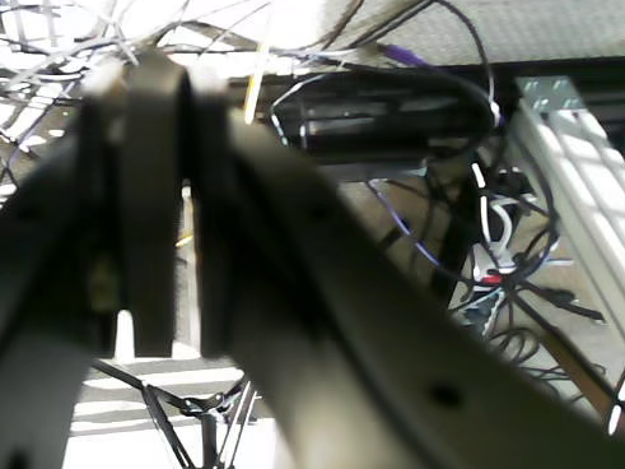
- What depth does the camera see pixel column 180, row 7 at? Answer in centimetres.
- Depth: 66 cm.
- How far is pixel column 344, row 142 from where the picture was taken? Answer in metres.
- It's roughly 0.78 m from the lens.
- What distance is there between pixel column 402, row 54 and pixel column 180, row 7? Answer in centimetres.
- Estimated: 24 cm.
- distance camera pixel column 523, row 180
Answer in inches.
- Around 33 in.
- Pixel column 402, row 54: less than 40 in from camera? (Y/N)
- Y
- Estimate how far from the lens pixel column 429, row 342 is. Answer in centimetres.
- Close to 7 cm.
